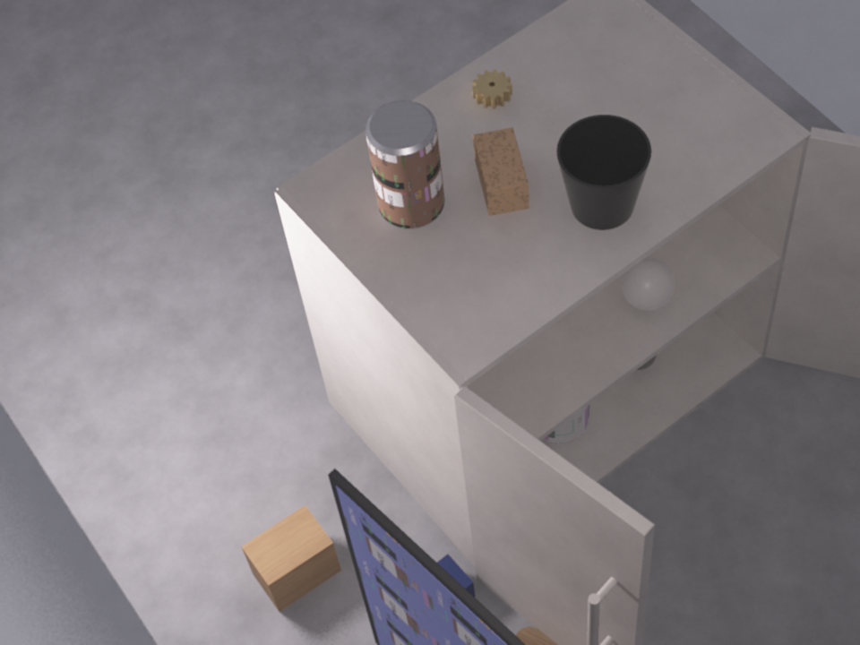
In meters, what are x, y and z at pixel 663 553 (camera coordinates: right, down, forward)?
(0.266, 0.263, 1.775)

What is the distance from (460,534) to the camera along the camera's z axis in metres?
1.747

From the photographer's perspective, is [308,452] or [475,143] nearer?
[475,143]

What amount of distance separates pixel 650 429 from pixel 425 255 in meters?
0.477

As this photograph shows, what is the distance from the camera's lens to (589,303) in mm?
1709

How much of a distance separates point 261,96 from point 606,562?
1.015 m

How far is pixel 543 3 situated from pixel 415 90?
0.241m

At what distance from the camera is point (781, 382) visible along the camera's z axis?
1.884m

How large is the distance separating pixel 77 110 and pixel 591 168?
0.964 meters

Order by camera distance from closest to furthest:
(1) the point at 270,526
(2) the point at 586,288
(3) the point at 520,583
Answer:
1. (2) the point at 586,288
2. (3) the point at 520,583
3. (1) the point at 270,526

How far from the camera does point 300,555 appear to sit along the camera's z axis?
172.5cm

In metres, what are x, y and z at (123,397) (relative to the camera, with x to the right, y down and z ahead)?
(-0.384, 0.094, 1.944)

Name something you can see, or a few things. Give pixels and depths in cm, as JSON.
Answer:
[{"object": "cup", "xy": [603, 163], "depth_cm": 152.0}, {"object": "block", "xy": [292, 558], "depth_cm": 172.4}]

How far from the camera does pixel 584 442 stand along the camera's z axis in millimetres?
1850

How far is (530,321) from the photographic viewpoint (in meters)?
1.457

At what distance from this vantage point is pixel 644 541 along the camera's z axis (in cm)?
134.1

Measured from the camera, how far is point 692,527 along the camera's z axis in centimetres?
179.0
